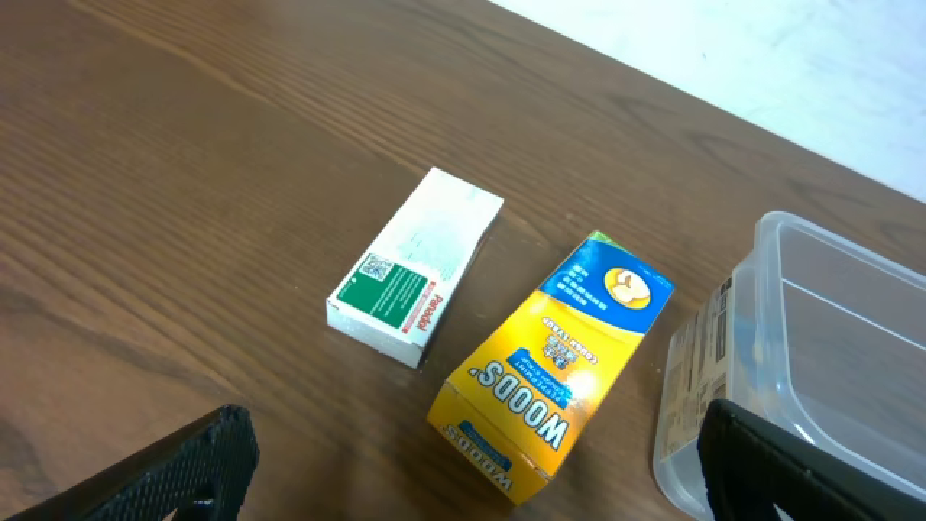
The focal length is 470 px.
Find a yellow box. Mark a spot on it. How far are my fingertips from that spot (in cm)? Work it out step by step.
Where the fingertips would meet: at (462, 428), depth ≈ 9.5 cm
Yellow box: at (551, 366), depth ≈ 20.9 cm
Forward = object depth − fingertip depth = 20.9 − 9.5 = 11.4 cm
Right of the fingertips ≈ 3.9 cm
Down from the fingertips ≈ 1.3 cm
Total distance = √(forward² + right² + down²) = √(11.4² + 3.9² + 1.3²) = 12.1 cm
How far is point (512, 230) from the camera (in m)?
0.320
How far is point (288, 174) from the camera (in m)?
0.300
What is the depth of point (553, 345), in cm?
21.7
